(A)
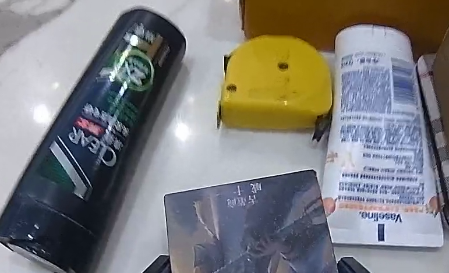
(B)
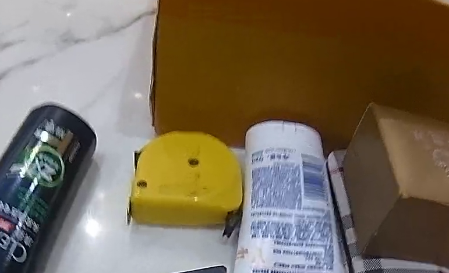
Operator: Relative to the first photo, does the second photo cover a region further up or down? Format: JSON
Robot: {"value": "up"}
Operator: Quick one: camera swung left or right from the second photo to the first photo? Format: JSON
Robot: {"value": "left"}
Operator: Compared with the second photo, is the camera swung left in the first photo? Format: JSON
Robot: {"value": "yes"}
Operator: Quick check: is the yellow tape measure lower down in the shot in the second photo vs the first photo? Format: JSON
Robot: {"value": "yes"}
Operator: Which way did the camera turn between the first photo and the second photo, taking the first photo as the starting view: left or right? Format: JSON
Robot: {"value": "right"}
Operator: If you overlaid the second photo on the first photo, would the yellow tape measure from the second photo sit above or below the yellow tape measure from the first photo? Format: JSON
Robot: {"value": "below"}
